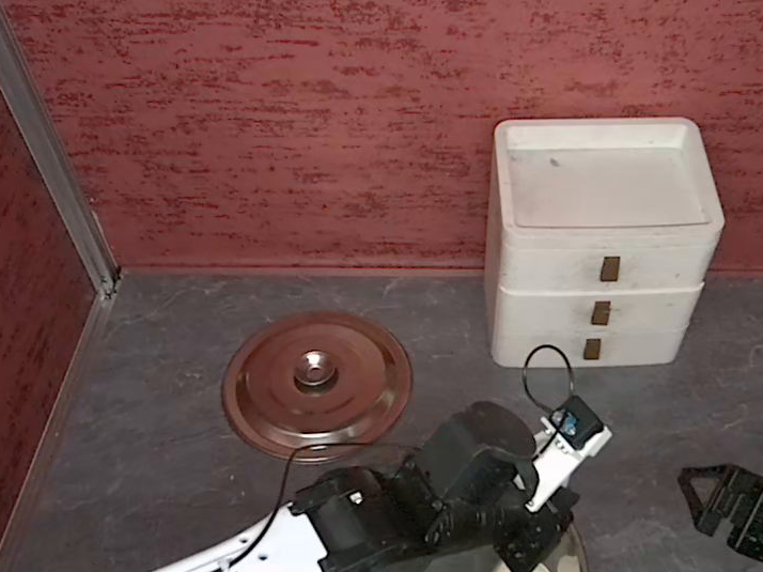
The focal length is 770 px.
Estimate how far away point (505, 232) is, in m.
0.947
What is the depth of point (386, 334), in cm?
115.4
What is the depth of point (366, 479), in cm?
55.2
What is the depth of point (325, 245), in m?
1.236
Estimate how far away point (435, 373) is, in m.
1.119
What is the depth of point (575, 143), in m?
1.044
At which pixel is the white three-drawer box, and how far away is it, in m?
(604, 236), 0.935 m
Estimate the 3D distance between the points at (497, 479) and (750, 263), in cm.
89.6
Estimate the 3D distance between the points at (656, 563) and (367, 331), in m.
0.516
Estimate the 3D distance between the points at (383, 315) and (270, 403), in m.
0.229
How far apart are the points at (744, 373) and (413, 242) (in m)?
0.534
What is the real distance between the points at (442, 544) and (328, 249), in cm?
76.3
